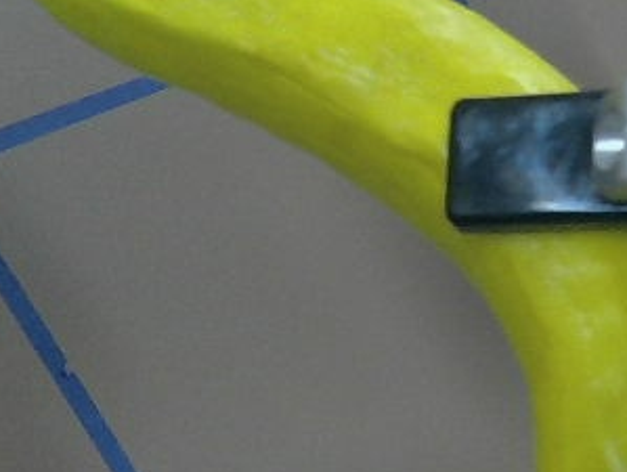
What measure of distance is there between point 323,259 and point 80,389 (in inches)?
6.26

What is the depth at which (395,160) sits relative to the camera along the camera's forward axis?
0.182 metres

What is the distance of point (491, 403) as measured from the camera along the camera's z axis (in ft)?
1.884

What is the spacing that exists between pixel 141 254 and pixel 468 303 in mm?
215

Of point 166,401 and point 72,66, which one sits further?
point 72,66

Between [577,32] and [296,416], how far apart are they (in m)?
0.422

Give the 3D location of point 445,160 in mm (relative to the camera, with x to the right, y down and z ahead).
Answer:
(24, -14, 176)

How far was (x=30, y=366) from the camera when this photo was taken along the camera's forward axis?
42.4cm

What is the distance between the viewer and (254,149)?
21.02 inches

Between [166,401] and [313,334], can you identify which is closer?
[166,401]

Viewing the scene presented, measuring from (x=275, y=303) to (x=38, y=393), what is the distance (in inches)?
5.27

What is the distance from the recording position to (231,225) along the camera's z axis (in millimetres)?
508

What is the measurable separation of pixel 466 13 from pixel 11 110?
31.9cm

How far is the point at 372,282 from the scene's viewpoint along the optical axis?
1.809 ft

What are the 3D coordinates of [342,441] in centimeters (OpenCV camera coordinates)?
(1.5, 10.7, 50.3)

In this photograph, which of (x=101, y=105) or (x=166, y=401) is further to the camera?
(x=101, y=105)

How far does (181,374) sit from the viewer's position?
46.2 centimetres

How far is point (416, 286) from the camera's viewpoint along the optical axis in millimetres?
570

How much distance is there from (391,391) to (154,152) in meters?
0.179

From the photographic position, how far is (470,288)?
1.958 ft

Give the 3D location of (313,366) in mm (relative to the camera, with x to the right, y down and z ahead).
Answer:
(0, 68, 508)
